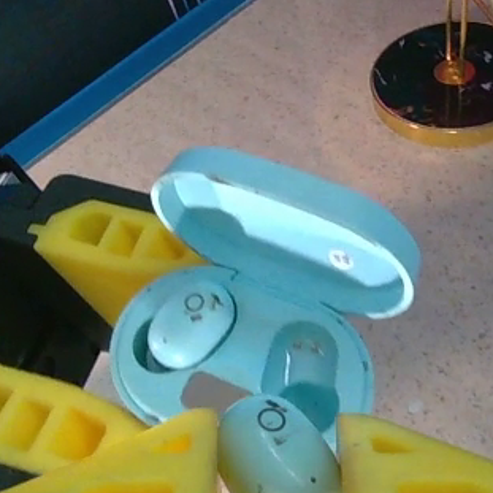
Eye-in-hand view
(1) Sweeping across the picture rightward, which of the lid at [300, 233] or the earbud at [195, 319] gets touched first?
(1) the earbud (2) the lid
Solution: 1
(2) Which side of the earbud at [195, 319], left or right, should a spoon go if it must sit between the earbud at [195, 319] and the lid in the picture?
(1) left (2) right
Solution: 2
